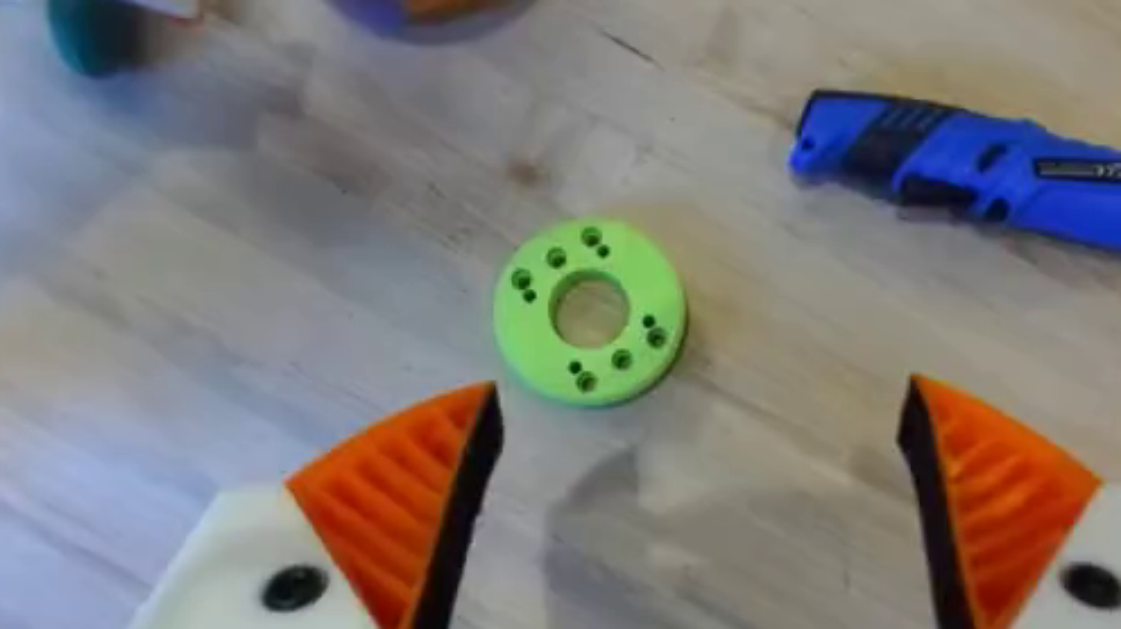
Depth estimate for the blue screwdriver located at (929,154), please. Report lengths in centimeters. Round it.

38

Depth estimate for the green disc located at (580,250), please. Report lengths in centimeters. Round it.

39

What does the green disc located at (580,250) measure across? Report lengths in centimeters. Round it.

9

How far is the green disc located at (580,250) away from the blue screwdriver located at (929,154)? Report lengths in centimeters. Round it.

17

